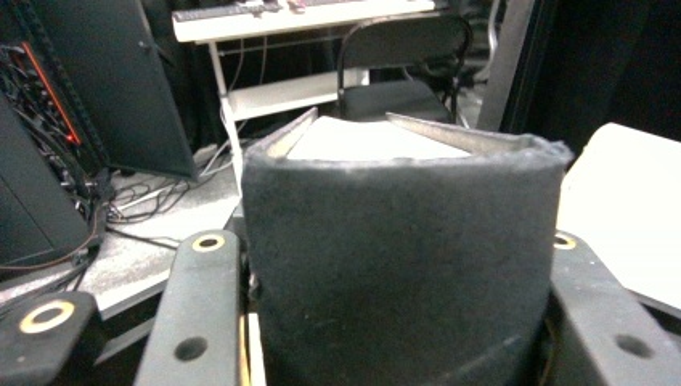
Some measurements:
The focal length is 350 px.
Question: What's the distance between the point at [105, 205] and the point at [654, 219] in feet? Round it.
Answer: 6 ft

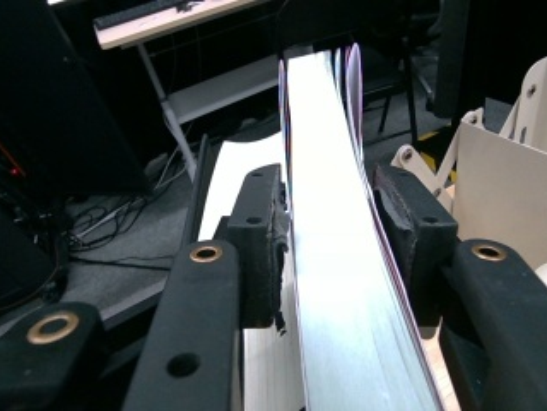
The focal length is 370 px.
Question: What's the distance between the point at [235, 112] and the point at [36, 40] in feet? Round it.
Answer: 3 ft

